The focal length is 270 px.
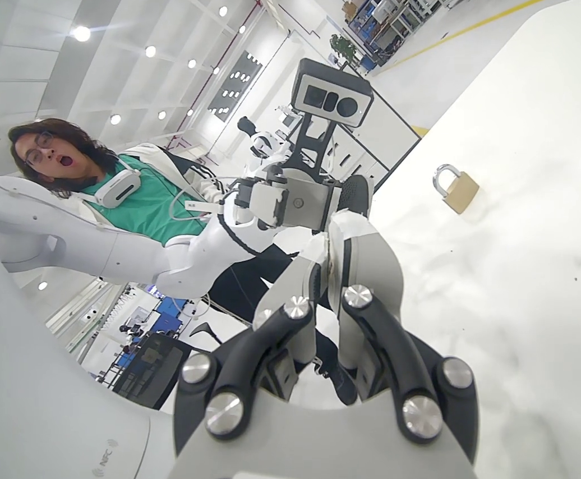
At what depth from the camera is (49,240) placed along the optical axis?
449 mm

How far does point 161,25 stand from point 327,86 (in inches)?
220.13

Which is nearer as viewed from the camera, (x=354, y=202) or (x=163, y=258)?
(x=354, y=202)

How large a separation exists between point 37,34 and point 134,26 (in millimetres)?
1432

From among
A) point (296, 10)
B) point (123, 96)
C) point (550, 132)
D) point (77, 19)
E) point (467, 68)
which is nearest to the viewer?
point (550, 132)

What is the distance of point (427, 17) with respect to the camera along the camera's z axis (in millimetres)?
4744

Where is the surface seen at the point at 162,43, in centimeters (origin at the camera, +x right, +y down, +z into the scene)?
(-220.6, -337.8, 448.7)

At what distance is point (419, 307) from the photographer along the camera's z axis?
30.8cm

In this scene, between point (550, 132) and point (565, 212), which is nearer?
point (565, 212)

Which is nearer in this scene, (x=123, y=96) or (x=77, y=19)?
(x=77, y=19)

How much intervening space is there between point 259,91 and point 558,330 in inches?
269.34

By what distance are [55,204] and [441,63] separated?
3.888m

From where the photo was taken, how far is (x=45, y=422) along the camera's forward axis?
26.7 cm

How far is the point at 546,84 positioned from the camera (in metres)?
0.311

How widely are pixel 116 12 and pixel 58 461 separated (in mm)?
4956

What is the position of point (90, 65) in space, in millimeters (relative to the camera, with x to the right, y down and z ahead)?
(-2843, -2455, 3692)

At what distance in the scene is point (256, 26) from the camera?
5.649m

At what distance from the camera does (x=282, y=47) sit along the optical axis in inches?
225.11

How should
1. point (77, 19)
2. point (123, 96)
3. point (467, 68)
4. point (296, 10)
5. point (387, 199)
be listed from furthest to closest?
point (296, 10) > point (123, 96) > point (77, 19) > point (467, 68) > point (387, 199)

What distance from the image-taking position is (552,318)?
0.596 feet

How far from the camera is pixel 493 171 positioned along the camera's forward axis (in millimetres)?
317

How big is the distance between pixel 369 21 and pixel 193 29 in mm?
3430

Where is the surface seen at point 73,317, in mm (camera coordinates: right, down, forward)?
(-3651, 1312, 4584)
